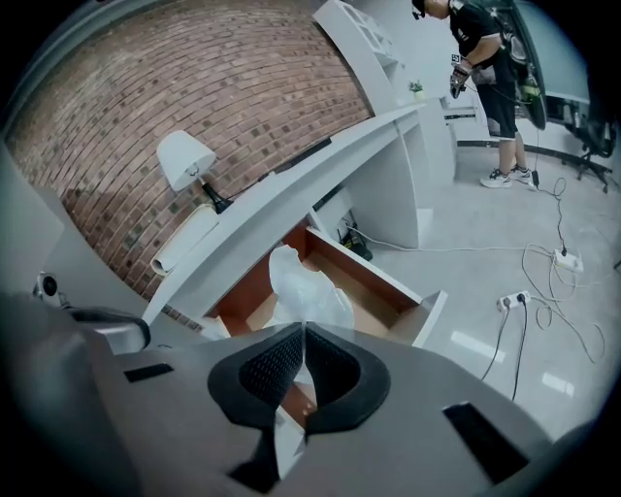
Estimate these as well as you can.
The distance between the lens and the spot at pixel (286, 288) is 12 centimeters.
Of the spot at pixel (200, 162) and the open desk drawer seen at (376, 271), the camera is closer to the open desk drawer seen at (376, 271).
The distance separating the open desk drawer seen at (376, 271) and the spot at pixel (212, 295) is roughly 30 centimeters.
The camera is separated from the spot at pixel (212, 295) by 22 centimeters.
